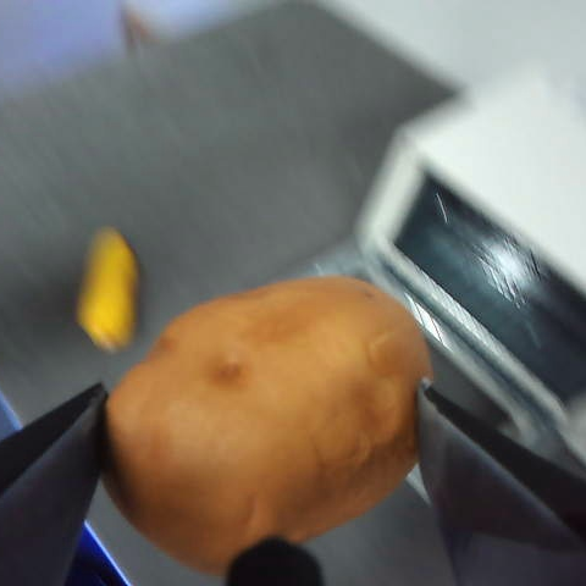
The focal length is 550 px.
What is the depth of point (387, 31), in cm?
91.3
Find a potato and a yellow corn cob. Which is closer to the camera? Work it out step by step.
Potato: pixel (261, 424), depth ≈ 10.3 cm
Yellow corn cob: pixel (106, 299), depth ≈ 56.4 cm
Compare the depths: 10.3 < 56.4
Closer: potato
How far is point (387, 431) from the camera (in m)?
0.119
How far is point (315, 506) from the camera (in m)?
0.106
